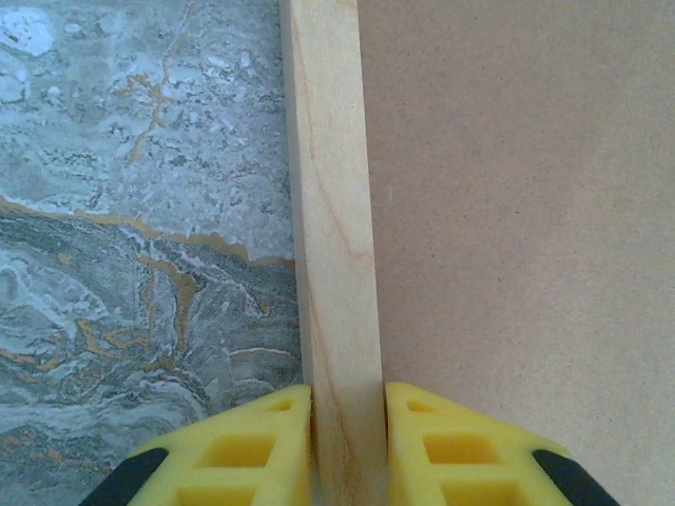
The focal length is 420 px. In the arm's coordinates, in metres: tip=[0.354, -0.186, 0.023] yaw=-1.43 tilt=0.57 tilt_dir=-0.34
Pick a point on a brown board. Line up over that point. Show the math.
Brown board: pixel (521, 116)
Going straight down, the gripper lands at: (348, 409)
Error right in the image: about 0.050 m
Error up in the image: about 0.073 m
Image right, in the arm's axes = (cos(yaw), sin(yaw)) = (cos(-1.43), sin(-1.43)) = (0.140, -0.990)
Image up, in the arm's axes = (-sin(yaw), cos(yaw)) = (0.990, 0.140)
Move = error right * image right + error up * image up = 0.050 * (0.140, -0.990) + 0.073 * (0.990, 0.140) = (0.079, -0.039) m
Target = tip + move = (0.354, -0.186) + (0.079, -0.039) = (0.433, -0.225) m
Length of the move = sqrt(0.079^2 + (-0.039)^2) = 0.088 m
Lined up before moving (within 0.02 m)? 0.088 >= 0.02, so no
